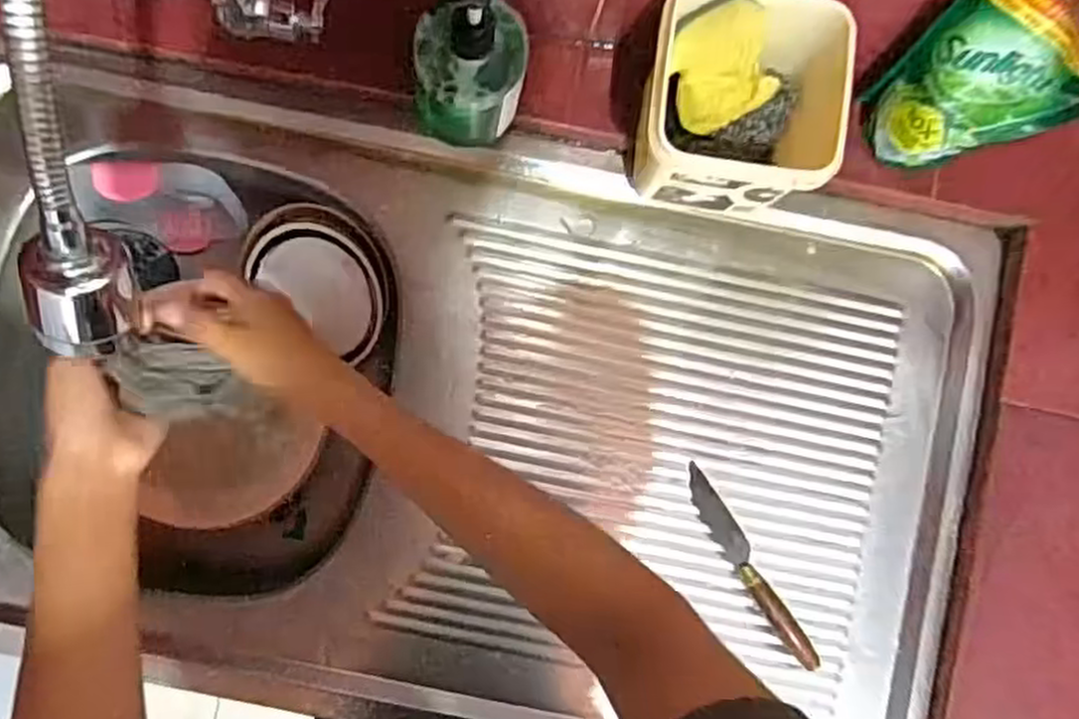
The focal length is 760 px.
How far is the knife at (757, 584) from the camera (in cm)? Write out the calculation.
Opposite edges: (688, 465), (813, 672)
Actual span parallel to the image plane ~ 19.3 cm
Span in the image = sqrt((813 - 688)**2 + (672 - 465)**2) = 242 px
Distance = focal length * actual span / span in the image = 760 * 19.3 / 242 = 60.6 cm
